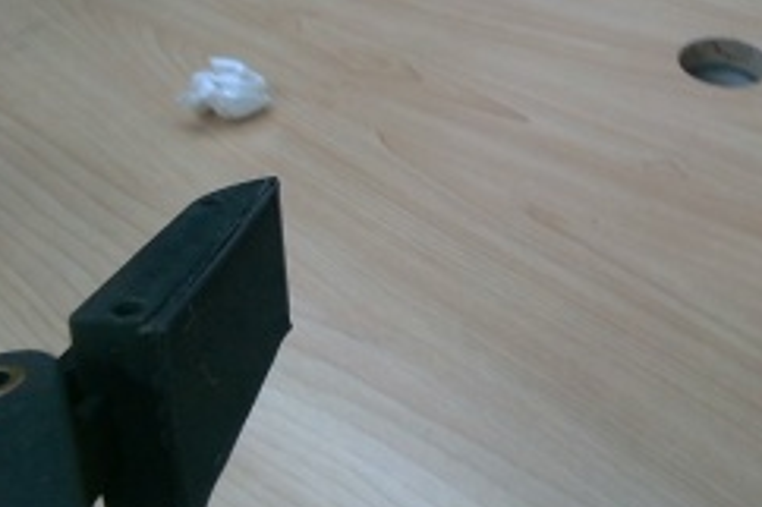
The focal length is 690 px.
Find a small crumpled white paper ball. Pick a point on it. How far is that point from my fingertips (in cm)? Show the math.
Where the fingertips would meet: at (528, 212), depth: about 11.2 cm
Small crumpled white paper ball: at (225, 89), depth: about 35.2 cm
Ahead = object depth - fingertip depth = 35.2 - 11.2 = 24.0 cm
Right of the fingertips: about -13.7 cm
Down from the fingertips: about -4.9 cm
Straight-line distance = sqrt(ahead^2 + right^2 + down^2) = sqrt(24.0^2 + (-13.7)^2 + (-4.9)^2) = 28.1 cm
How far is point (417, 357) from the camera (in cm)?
25.5
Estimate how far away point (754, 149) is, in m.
0.327
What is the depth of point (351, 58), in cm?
40.6
